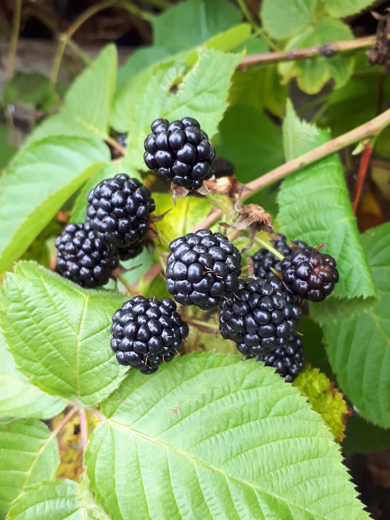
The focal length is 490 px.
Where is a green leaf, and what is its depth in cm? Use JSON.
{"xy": [323, 214], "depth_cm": 14.4}
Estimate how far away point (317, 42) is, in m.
0.181
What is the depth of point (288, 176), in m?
0.157
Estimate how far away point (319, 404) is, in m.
0.151
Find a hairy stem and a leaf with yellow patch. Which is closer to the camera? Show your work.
Hairy stem: pixel (307, 51), depth ≈ 17.8 cm
Leaf with yellow patch: pixel (324, 400), depth ≈ 15.1 cm
Depths: 15.1 < 17.8
Closer to the camera: leaf with yellow patch
